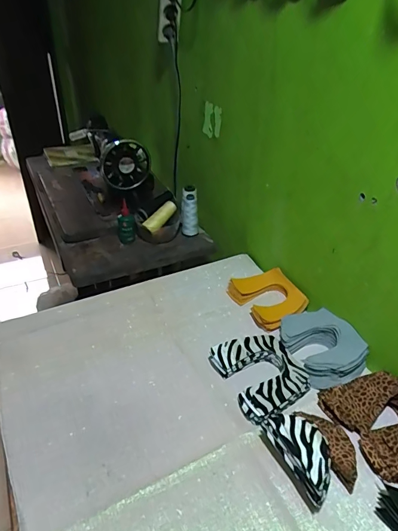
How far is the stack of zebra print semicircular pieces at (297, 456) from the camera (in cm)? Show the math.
Edges: (268, 418), (325, 500)
Real size ~ 13.9 cm
Apparent size = sqrt((325 - 268)**2 + (500 - 418)**2) = 100 px
Focal length ~ 390 px
Distance from the camera = focal length * real size / apparent size = 390 * 13.9 / 100 = 54.2 cm
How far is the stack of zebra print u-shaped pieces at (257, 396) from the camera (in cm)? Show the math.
Edges: (235, 338), (282, 412)
Real size ~ 15.2 cm
Apparent size = sqrt((282 - 235)**2 + (412 - 338)**2) = 88 px
Distance from the camera = focal length * real size / apparent size = 390 * 15.2 / 88 = 67.4 cm
